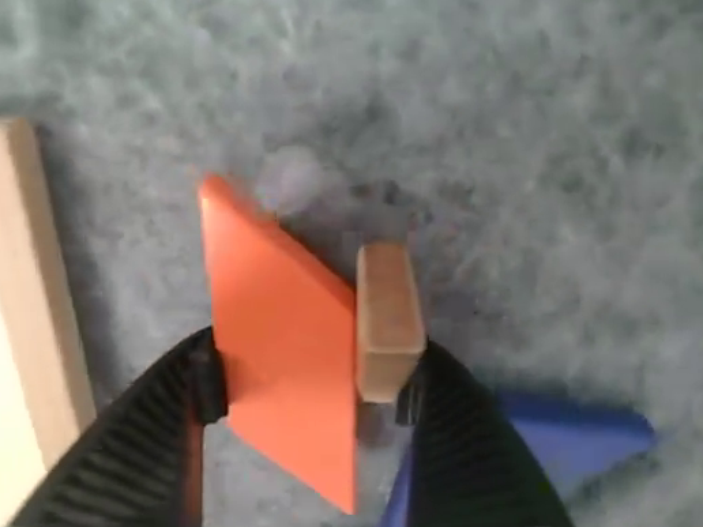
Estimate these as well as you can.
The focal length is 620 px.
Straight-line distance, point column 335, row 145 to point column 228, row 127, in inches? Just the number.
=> 0.7
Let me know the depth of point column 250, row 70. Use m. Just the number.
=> 0.101
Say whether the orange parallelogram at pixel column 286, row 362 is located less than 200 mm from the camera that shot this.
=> Yes.
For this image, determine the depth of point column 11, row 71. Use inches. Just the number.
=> 3.9
